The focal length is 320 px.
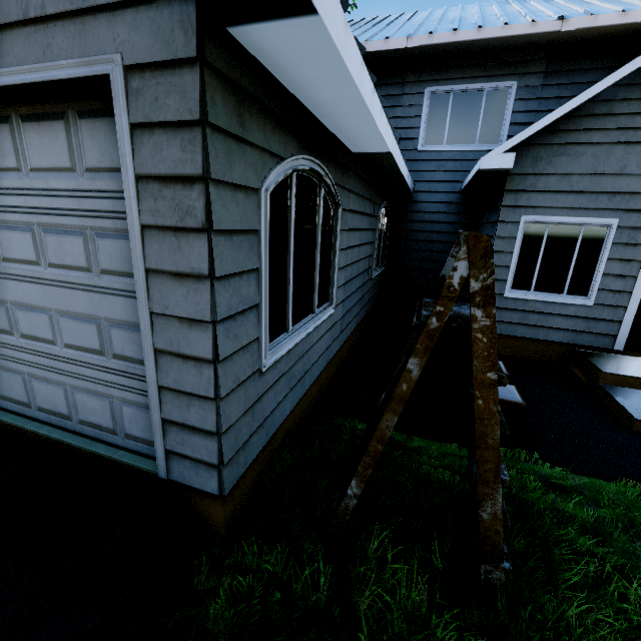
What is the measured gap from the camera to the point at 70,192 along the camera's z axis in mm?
2064

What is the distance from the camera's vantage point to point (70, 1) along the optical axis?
1.57 m

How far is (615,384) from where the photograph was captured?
4.78m

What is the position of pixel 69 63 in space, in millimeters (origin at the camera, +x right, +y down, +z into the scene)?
(-1297, -1328, 1656)

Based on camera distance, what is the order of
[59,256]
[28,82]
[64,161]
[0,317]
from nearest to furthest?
[28,82] → [64,161] → [59,256] → [0,317]

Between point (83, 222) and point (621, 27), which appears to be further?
point (621, 27)

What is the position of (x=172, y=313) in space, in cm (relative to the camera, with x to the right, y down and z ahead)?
(-87, -4, 188)

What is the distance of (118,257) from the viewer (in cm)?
208

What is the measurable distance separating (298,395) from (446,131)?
25.9 ft

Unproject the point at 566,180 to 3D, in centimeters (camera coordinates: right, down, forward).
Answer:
(391, -222, 510)

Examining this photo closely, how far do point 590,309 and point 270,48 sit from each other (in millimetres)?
6247

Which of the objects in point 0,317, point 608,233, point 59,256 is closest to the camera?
point 59,256

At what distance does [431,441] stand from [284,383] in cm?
185

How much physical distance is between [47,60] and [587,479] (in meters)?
5.22

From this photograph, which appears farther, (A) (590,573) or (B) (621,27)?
(B) (621,27)

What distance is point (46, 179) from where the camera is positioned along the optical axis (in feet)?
6.89

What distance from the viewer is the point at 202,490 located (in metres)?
2.21

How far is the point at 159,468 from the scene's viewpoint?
2.29m

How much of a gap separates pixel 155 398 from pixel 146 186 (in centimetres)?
130

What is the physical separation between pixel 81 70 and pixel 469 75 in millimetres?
8750

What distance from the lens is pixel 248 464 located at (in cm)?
246

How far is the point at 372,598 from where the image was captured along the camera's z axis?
6.77 ft

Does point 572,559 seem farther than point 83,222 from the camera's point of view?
Yes
